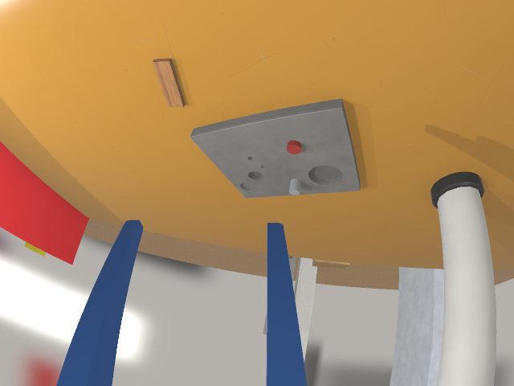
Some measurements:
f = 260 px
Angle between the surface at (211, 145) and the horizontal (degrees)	0
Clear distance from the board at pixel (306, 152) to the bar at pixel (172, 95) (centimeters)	4.1
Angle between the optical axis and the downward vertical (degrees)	62
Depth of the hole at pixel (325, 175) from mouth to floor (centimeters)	0.9
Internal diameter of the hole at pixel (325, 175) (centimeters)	4.8
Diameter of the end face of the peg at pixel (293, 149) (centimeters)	1.7
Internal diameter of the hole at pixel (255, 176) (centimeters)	2.3
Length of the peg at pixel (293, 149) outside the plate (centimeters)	0.7
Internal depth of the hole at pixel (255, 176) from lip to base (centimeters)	0.9
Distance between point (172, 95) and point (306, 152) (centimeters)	17.2
